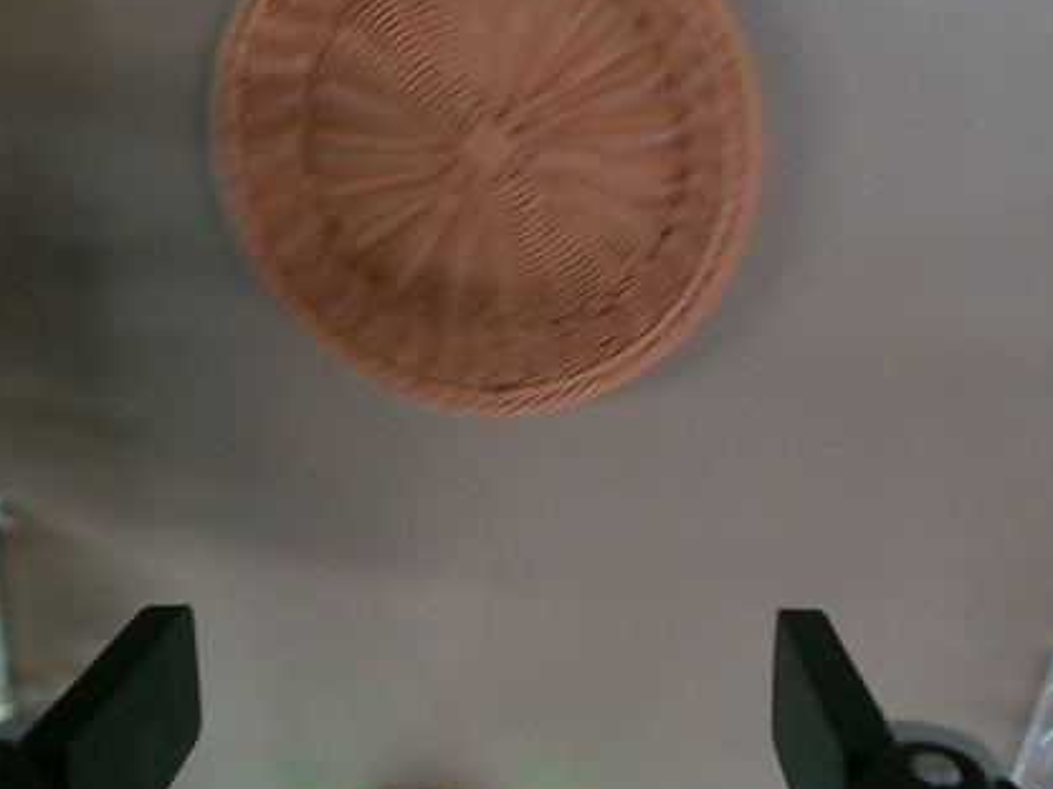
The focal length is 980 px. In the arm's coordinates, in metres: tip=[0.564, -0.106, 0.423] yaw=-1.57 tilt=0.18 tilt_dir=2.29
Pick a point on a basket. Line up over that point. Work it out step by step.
Basket: at (489, 132)
Where the gripper would land: (637, 199)
Gap right in the image ~ -0.083 m
Gap up in the image ~ 0.038 m
Image right, in the arm's axes = (cos(yaw), sin(yaw)) = (cos(-1.57), sin(-1.57)) = (0.001, -1.000)
Image up, in the arm's axes = (-sin(yaw), cos(yaw)) = (1.000, 0.001)
Move = gap right * image right + gap up * image up = -0.083 * (0.001, -1.000) + 0.038 * (1.000, 0.001) = (0.038, 0.083) m
New position = tip + move = (0.564, -0.106) + (0.038, 0.083) = (0.602, -0.023) m
Distance to move = sqrt(0.038**2 + 0.083**2) = 0.091 m
Already lined up (within 0.02 m)? 0.091 >= 0.02, so no
